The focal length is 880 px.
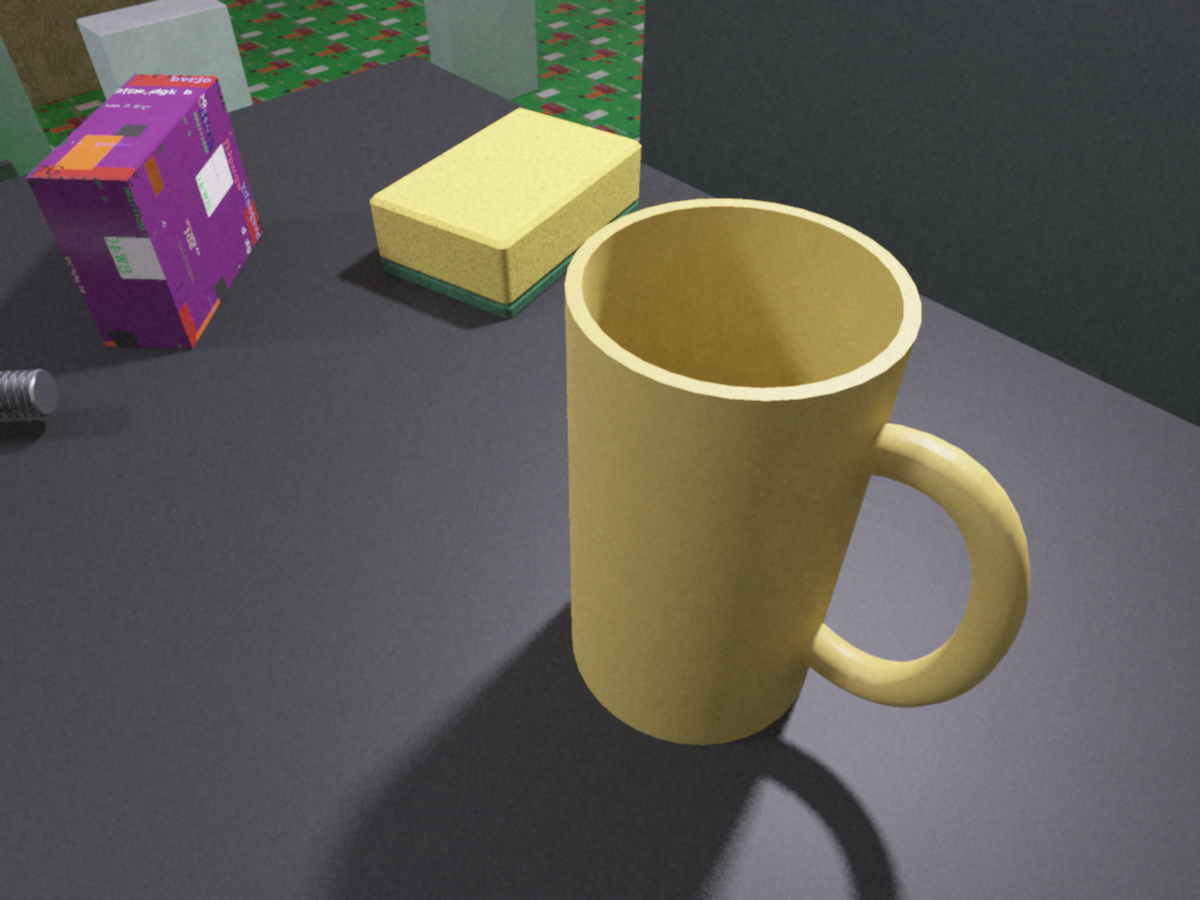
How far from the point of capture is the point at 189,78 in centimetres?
34.3

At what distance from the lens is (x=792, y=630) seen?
0.638ft

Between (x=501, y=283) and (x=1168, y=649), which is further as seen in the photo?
(x=501, y=283)

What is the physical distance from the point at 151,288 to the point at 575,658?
0.674 ft

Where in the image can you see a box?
(151, 209)

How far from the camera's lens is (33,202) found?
41.2cm

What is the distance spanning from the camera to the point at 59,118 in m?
2.46

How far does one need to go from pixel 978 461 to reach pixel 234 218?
0.30 meters

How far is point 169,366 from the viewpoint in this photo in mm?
326

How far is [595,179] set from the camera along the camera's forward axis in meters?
0.36

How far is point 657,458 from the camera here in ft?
0.51

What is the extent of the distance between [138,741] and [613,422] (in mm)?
154

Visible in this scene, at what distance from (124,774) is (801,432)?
0.599ft

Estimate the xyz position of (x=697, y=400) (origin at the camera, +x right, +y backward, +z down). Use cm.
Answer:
(1.6, -14.4, -0.8)

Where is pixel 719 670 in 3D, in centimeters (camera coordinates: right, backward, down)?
(2.7, -19.7, 4.9)

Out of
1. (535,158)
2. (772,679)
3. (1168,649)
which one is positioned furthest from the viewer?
(535,158)

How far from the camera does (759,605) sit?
0.596 ft

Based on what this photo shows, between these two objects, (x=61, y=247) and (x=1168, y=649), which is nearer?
(x=1168, y=649)
